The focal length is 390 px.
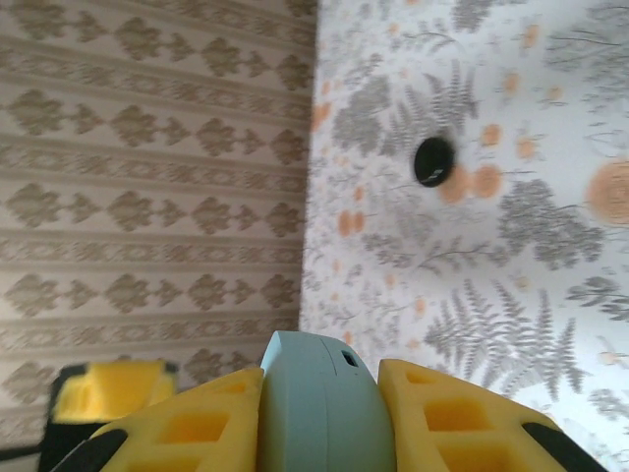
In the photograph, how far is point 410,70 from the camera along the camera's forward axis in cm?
43.2

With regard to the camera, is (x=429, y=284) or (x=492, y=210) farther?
(x=429, y=284)

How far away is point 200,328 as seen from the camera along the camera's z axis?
0.712 meters

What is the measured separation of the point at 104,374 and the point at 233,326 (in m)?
0.581

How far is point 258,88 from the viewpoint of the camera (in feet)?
2.345

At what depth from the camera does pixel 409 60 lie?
1.427ft

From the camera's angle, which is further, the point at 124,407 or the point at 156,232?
the point at 156,232

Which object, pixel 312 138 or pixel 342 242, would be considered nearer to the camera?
pixel 342 242

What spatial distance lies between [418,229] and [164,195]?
1.500 ft

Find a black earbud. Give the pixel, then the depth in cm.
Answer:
(433, 160), 36.6 cm

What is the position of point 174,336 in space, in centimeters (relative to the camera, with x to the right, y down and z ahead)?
(-25.9, 18.3, 69.3)

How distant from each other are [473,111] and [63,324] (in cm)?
67.1

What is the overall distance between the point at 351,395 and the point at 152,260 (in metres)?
0.658

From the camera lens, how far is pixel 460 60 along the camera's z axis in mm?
363

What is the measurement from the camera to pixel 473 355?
13.28 inches

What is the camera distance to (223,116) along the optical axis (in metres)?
0.694

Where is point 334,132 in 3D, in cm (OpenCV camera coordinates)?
(2.7, -16.2, 60.1)

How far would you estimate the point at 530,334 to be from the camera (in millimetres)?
288
